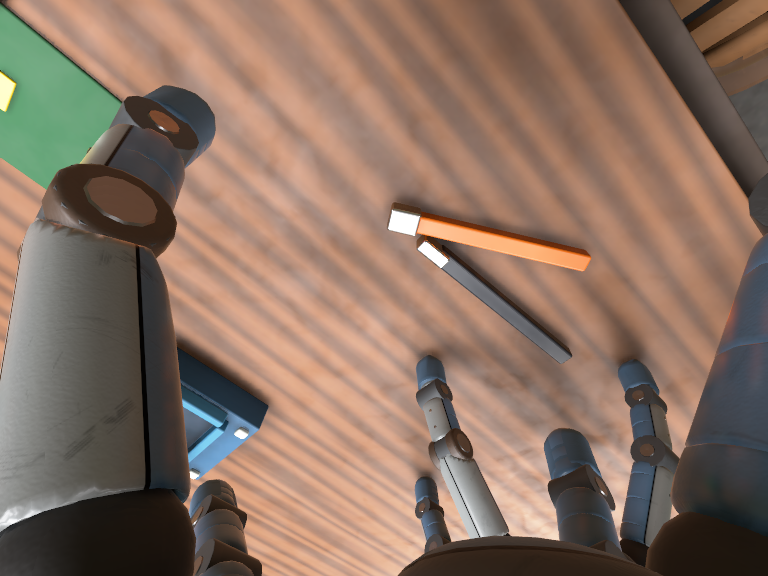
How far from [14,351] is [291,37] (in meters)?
0.218

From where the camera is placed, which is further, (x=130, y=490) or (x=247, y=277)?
(x=247, y=277)

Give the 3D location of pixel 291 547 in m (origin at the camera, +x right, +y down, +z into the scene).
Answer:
(-0.115, 0.323, 0.498)

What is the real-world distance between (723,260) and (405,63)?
24.4 centimetres

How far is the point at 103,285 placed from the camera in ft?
0.211

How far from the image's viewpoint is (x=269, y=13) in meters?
0.214

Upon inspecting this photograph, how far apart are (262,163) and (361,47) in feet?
0.299

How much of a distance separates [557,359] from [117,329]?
11.92 inches

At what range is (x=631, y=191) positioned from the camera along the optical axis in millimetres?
248

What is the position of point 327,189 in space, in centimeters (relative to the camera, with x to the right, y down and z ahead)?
(-3.7, -6.4, 26.1)

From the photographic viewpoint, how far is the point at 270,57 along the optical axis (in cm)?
22.4

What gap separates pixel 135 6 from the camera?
0.216m

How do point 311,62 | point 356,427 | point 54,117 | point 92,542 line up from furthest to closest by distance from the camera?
point 356,427
point 54,117
point 311,62
point 92,542

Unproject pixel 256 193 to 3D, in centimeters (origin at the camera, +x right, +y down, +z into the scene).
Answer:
(-8.5, -6.3, 26.6)

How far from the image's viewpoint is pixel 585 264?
0.262m

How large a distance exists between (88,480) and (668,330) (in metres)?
0.352

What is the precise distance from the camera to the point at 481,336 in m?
0.312

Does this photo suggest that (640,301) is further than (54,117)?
Yes

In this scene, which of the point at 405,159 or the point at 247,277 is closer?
the point at 405,159

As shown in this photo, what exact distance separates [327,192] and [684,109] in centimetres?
21.2

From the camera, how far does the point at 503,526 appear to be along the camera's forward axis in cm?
23.7

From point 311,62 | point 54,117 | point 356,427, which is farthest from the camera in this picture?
point 356,427

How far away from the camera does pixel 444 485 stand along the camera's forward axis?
1.352 feet
